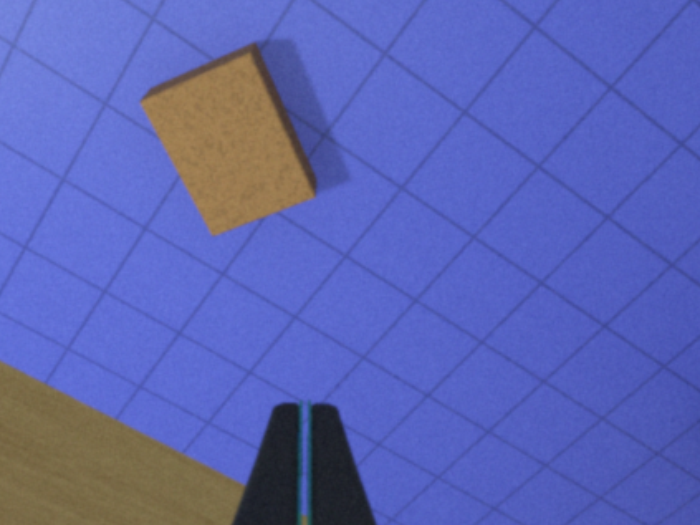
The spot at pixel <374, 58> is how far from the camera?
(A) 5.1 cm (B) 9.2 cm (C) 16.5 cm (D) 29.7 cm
D

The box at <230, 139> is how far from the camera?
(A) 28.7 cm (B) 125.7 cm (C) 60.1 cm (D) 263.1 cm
A

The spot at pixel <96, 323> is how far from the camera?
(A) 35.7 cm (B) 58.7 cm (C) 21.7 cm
A

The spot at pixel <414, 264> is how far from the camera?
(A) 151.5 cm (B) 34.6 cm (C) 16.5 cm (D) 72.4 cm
B

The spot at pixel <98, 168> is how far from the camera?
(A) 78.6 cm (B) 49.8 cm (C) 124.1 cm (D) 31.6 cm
D

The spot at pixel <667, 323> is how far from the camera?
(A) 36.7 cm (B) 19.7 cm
A

